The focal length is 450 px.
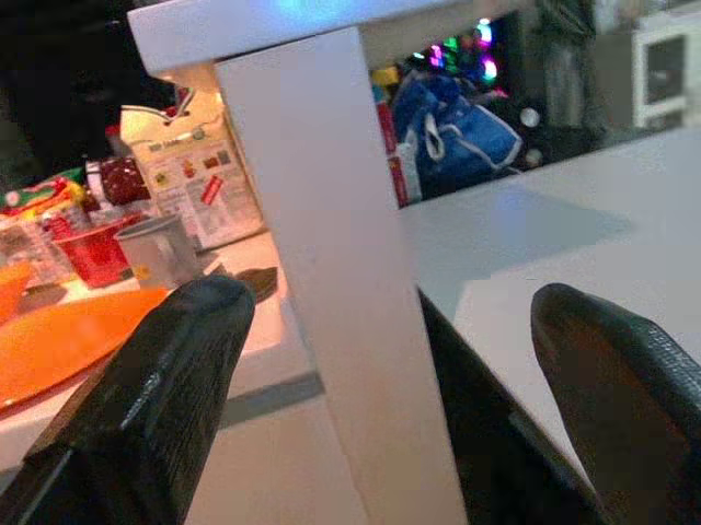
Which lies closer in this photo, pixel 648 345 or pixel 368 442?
pixel 648 345

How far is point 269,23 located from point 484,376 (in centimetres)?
30.3

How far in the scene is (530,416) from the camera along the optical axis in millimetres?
300

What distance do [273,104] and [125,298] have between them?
34.1 cm

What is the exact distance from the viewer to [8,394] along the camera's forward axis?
361 millimetres

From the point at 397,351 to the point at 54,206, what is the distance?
642mm

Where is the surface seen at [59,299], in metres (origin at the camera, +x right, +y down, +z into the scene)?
(-0.434, 0.053, 0.643)

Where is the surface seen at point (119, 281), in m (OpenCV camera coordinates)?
(-0.339, 0.027, 0.632)

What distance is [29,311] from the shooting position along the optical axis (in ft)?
2.025

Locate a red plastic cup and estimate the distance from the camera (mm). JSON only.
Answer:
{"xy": [93, 246], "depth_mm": 609}

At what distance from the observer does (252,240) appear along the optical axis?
25.40 inches

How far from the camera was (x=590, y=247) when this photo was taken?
501 millimetres

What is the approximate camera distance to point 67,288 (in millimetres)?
683

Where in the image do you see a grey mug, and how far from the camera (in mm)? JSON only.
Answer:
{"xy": [165, 251], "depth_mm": 520}

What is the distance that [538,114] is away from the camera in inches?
44.08

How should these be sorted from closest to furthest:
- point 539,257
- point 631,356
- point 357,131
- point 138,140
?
point 631,356 < point 357,131 < point 539,257 < point 138,140

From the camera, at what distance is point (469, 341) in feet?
1.305

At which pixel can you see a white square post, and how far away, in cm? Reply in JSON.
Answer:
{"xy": [329, 273], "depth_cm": 32.7}

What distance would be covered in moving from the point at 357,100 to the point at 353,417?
252mm

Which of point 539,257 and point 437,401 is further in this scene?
point 539,257

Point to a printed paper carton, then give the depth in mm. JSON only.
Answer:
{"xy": [193, 174], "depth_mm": 618}
